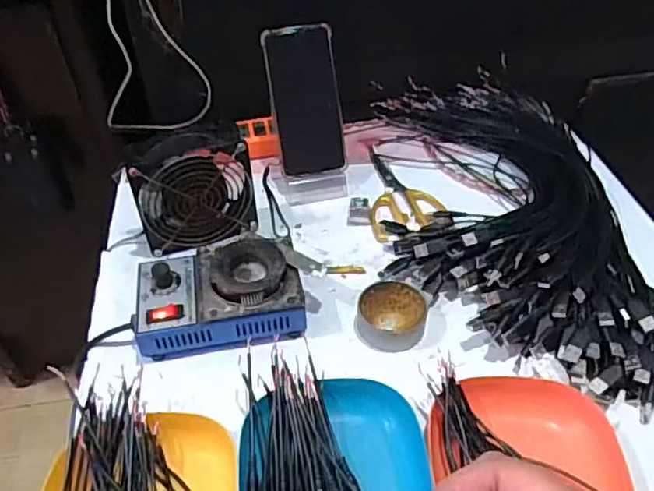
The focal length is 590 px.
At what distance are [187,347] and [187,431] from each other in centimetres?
8.2

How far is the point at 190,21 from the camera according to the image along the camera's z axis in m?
0.675

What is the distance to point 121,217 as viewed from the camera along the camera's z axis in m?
0.684

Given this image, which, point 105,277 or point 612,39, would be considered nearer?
point 105,277

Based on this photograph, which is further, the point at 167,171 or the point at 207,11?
the point at 207,11

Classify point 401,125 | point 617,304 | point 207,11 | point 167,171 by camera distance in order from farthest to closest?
point 401,125 > point 207,11 > point 167,171 > point 617,304

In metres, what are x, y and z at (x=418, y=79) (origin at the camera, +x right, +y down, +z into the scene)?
(0.121, -0.218, 0.778)

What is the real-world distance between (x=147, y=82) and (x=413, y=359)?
18.64 inches

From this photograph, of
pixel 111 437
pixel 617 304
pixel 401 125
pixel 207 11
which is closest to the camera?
pixel 111 437

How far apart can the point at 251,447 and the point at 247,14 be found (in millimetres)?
506

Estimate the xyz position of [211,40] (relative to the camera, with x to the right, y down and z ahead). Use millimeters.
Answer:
(-136, -242, 695)

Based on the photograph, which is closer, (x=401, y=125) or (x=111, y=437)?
(x=111, y=437)

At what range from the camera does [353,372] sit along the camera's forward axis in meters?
0.524

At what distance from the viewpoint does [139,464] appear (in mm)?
441

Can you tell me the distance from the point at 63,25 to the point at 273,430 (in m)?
0.517

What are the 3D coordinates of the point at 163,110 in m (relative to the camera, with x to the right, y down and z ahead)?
(-0.209, -0.173, 0.754)

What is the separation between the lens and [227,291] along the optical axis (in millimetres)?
531

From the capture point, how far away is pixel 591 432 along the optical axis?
44.7 cm

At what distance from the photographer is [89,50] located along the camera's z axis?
0.693m

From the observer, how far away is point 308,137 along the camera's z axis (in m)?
0.686

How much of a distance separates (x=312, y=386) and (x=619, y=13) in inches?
25.06

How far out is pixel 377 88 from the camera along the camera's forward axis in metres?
0.769

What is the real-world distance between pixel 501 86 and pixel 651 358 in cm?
41.0
